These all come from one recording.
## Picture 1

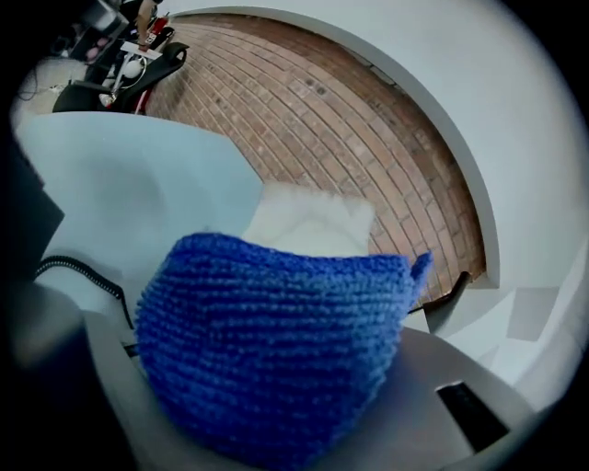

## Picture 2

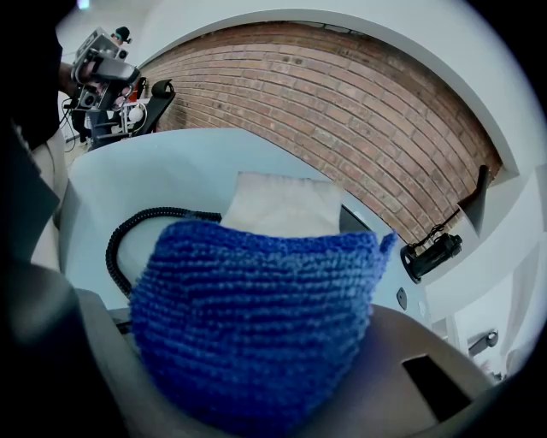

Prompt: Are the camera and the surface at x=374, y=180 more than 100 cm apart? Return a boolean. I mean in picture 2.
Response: False

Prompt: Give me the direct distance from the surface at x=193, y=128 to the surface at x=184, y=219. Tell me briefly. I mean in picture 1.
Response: Just about 44 cm.

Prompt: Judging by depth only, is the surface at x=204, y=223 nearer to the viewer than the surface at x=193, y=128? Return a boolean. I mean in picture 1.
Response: True

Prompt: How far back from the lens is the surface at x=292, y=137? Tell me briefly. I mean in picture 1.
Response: Depth: 49 cm.

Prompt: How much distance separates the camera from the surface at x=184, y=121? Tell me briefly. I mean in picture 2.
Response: About 93 cm from the camera.

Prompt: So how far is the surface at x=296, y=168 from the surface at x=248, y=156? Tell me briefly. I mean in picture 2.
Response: The distance is about 19 cm.

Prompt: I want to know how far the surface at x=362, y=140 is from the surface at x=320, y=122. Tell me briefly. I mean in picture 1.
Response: Looks like 18 cm.

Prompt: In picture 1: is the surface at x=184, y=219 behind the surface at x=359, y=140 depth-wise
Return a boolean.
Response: False

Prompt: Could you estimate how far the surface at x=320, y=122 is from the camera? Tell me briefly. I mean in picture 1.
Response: Maybe 45 cm.

